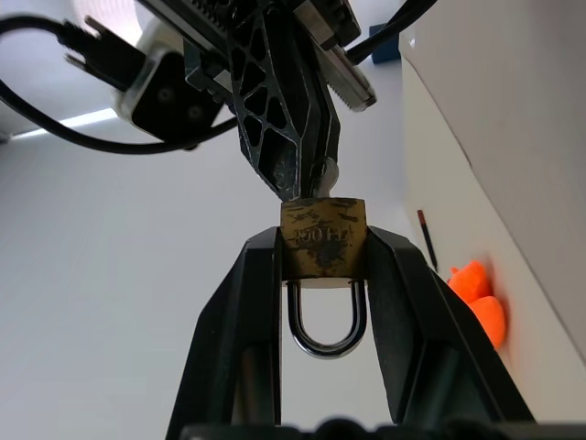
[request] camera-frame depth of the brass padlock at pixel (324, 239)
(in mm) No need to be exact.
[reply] approx. 94 millimeters
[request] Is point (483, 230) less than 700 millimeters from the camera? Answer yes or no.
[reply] yes
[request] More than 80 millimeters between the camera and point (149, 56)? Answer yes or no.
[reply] yes
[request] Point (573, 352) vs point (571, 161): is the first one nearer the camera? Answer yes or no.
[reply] no
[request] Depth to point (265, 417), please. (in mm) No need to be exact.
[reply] approx. 65 millimeters
